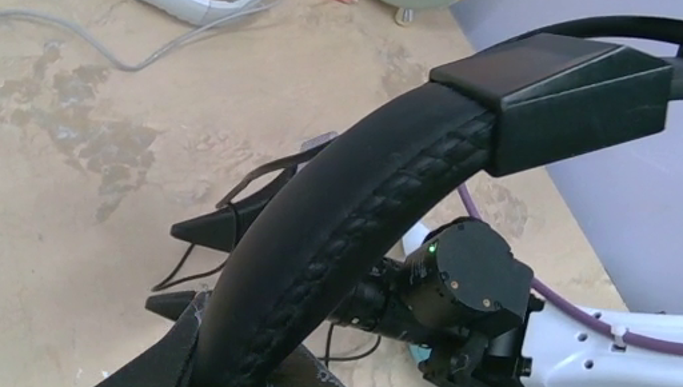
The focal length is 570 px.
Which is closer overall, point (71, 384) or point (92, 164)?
point (71, 384)

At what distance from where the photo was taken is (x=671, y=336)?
35.8 cm

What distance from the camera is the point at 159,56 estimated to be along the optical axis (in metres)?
0.616

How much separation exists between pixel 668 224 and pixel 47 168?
28.73 inches

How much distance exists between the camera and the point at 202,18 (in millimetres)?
621

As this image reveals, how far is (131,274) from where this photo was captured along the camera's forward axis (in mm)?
518

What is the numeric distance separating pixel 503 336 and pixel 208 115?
38.2 centimetres

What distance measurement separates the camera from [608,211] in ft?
2.685

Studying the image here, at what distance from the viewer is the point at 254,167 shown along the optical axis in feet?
2.029

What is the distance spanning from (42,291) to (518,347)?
1.280 ft

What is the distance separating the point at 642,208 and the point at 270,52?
51.4 cm

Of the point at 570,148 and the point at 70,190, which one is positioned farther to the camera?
the point at 70,190

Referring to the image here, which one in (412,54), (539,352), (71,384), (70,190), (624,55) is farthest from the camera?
(412,54)

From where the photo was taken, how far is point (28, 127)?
52.3 centimetres

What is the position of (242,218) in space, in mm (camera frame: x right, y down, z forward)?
(-75, 18, 424)

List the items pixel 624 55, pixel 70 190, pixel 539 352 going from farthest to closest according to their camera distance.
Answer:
pixel 70 190
pixel 539 352
pixel 624 55

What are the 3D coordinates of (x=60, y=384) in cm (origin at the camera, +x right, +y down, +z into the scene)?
(-23.9, 16.3, 45.7)

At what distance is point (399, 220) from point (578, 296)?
29.58 inches

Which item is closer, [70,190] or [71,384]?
[71,384]

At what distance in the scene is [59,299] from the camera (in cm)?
48.1

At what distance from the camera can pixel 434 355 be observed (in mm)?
420

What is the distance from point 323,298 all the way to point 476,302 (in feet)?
0.897

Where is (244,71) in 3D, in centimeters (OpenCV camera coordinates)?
(-11.4, -14.1, 66.0)
